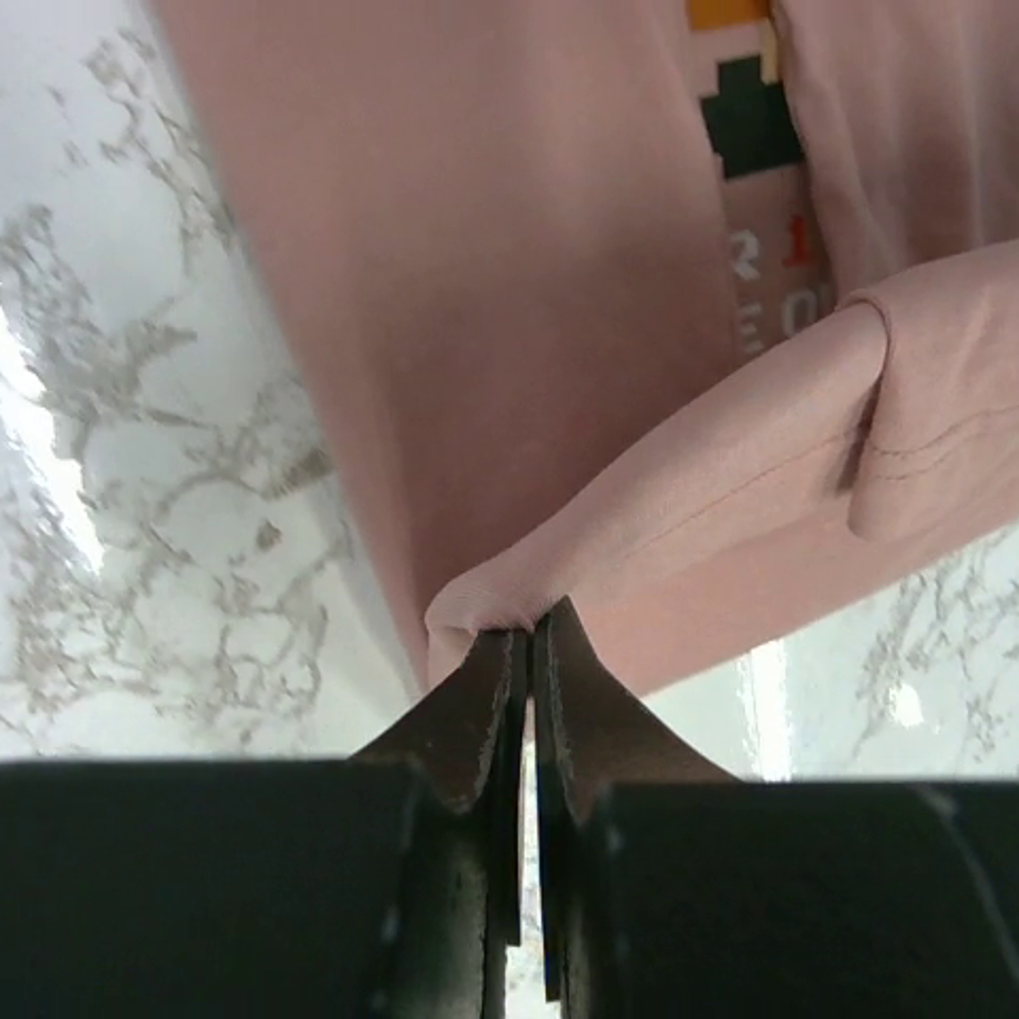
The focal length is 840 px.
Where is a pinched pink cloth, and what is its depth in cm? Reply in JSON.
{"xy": [474, 185], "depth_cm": 18.7}
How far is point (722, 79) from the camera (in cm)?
20.5
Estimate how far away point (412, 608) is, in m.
0.224
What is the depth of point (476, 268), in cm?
19.4
